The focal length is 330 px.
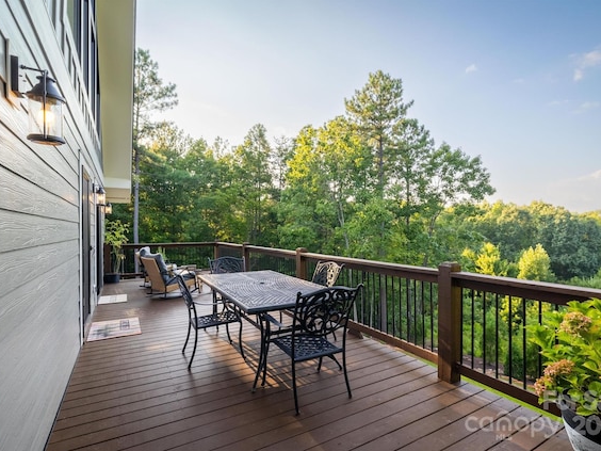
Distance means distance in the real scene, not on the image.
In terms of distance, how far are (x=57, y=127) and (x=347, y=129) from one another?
54.5ft

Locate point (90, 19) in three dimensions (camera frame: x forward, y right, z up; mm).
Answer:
(5335, -3334, 3268)

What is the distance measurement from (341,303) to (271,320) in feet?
2.30

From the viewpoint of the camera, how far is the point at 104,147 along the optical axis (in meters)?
9.10

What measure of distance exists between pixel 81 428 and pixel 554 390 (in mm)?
2974

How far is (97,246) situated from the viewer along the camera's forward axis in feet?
22.7

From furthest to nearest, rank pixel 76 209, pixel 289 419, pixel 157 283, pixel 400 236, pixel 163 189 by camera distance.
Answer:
pixel 163 189 → pixel 400 236 → pixel 157 283 → pixel 76 209 → pixel 289 419

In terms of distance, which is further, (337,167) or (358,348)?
(337,167)

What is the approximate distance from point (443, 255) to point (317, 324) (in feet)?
48.0

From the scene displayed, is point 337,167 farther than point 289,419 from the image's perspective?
Yes

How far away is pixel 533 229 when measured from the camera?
2287 cm

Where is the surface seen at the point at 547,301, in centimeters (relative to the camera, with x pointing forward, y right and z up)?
(213, 165, -51)

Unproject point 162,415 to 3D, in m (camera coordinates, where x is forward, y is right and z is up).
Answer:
(2.48, -1.03, -1.41)

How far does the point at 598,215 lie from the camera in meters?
21.7

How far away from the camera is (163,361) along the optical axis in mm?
3497

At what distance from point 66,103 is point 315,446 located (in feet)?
11.3

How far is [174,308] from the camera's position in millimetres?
5861

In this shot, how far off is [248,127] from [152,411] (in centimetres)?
2013

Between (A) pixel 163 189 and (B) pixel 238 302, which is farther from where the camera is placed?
(A) pixel 163 189

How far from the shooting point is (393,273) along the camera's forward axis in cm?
349

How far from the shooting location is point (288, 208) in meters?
17.4

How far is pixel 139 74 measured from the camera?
17.1 m

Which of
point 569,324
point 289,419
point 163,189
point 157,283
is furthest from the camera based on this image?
point 163,189
